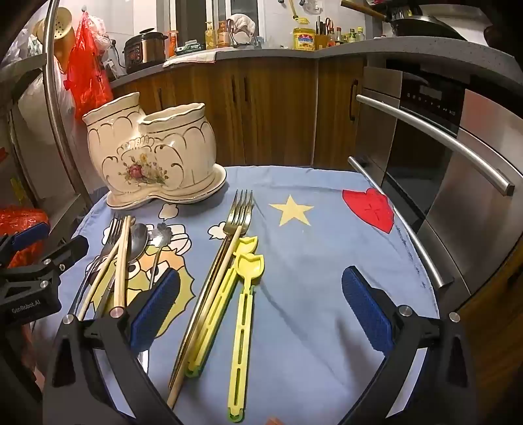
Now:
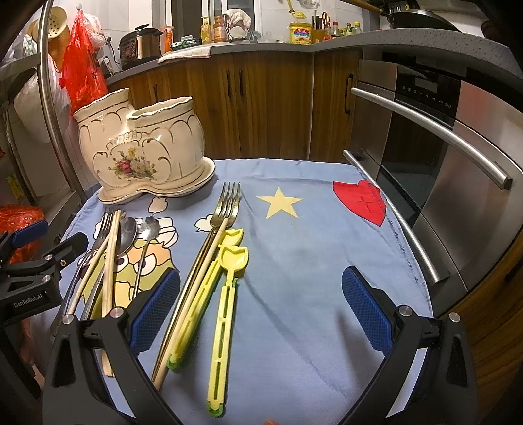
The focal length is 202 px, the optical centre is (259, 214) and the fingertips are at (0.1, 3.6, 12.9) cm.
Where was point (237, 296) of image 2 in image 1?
[254, 303]
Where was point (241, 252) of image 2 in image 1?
[256, 259]
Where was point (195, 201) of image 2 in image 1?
[207, 208]
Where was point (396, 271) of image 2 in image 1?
[405, 276]
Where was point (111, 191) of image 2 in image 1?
[120, 196]
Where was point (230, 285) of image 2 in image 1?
[248, 293]
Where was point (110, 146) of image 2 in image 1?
[121, 151]
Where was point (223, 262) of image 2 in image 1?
[240, 269]
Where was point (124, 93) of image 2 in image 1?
[135, 97]
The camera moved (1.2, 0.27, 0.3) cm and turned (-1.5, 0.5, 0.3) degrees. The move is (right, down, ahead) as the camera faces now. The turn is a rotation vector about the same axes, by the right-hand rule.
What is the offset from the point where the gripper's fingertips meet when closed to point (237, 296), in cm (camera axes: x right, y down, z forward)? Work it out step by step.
Same point in image 1: (254, 303)
Lens distortion: small
Corrected for the turn = (254, 303) rotated by (1.5, -0.5, -0.3) degrees = (253, 297)
Disparity in x = 253 - 237 = 16 px
Pixels from centre = 253 - 259 = -6 px
Depth = (focal length * move right - pixels from centre * move ahead) / disparity = (202 * 1.2 - (-6) * 0.3) / 16 = (242.4 - (-1.8)) / 16 = 244.2 / 16 = 15.3 cm
Right of the camera: about -1.7 cm
Down from the camera: about 6.6 cm
Offset = (right, down, depth) - fingertips = (-1.7, 6.6, 15.3) - (0.1, 3.6, 12.9) = (-1.8, 3.0, 2.4) cm
Between the fingers? no
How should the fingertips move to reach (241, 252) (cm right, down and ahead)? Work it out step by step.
Same point in image 1: (256, 259)
Lens distortion: too large to triangulate
Estimated depth: about 17.0 cm
Right of the camera = (x - centre x) * depth / focal length = (241 - 259) * 17.0 / 202 = -1.5 cm
Down from the camera = (y - centre y) * depth / focal length = (252 - 214) * 17.0 / 202 = 3.2 cm
Offset = (right, down, depth) - fingertips = (-1.5, 3.2, 17.0) - (0.1, 3.6, 12.9) = (-1.6, -0.4, 4.1) cm
Between the fingers? no
